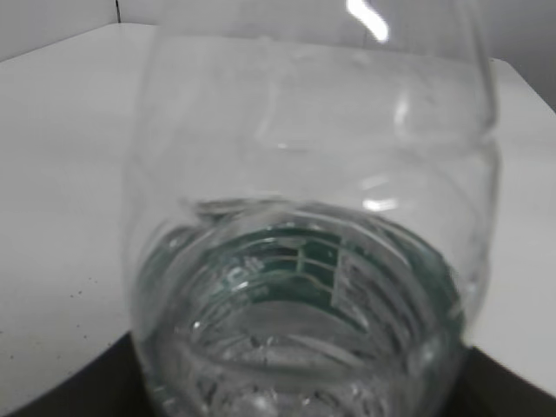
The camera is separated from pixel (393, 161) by 32.5 centimetres.
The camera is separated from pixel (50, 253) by 21.7 centimetres.
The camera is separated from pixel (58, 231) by 23.2 centimetres.
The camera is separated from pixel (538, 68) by 57.0 centimetres.
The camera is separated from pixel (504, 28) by 56.1 centimetres.
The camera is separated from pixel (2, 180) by 27.3 centimetres.
